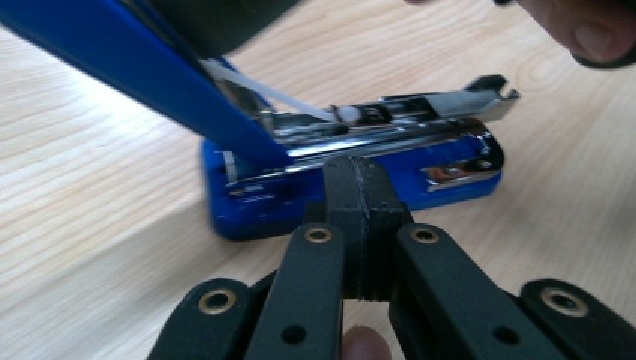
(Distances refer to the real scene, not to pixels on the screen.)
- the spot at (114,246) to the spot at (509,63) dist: 0.262m.
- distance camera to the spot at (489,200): 0.151m.
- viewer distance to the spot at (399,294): 0.061m.
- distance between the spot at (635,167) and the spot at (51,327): 0.277m.
